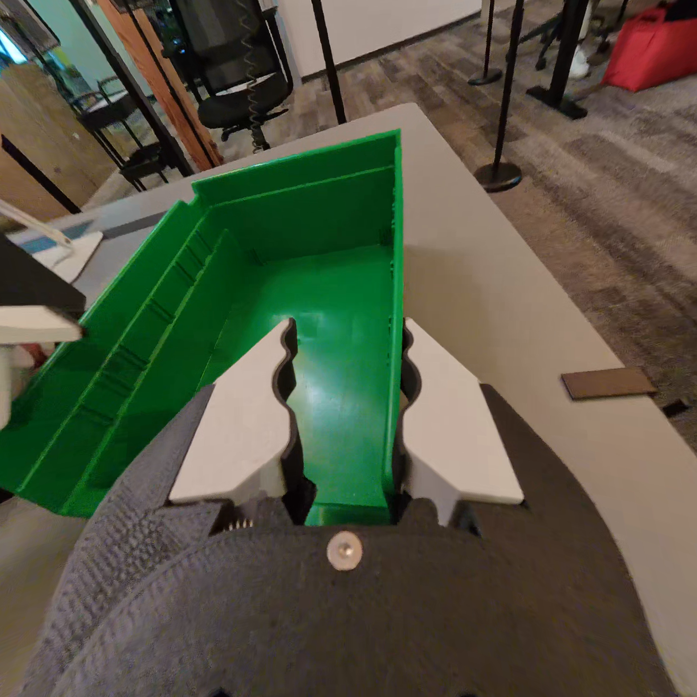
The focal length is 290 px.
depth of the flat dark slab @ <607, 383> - 18.5 centimetres
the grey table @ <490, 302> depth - 24.6 centimetres
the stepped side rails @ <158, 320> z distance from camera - 24.1 centimetres
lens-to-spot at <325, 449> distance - 20.3 centimetres
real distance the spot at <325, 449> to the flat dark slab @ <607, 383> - 18.7 centimetres
